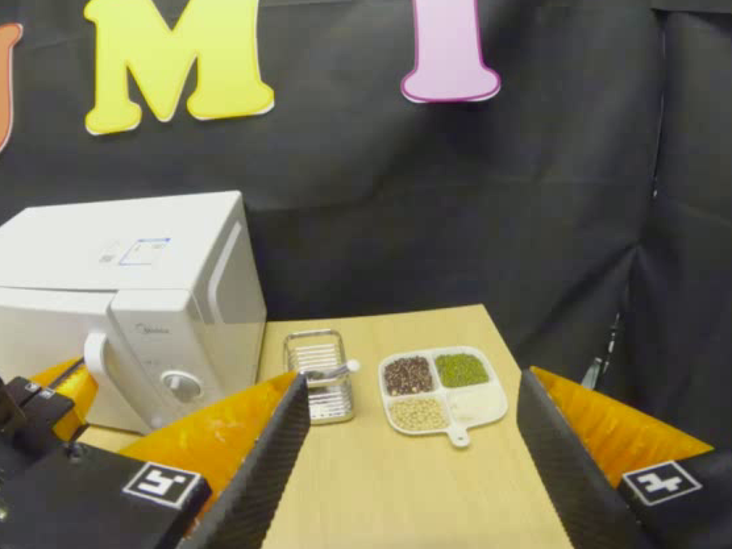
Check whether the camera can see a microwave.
Yes

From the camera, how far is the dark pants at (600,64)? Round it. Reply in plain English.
I can't spot any dark pants.

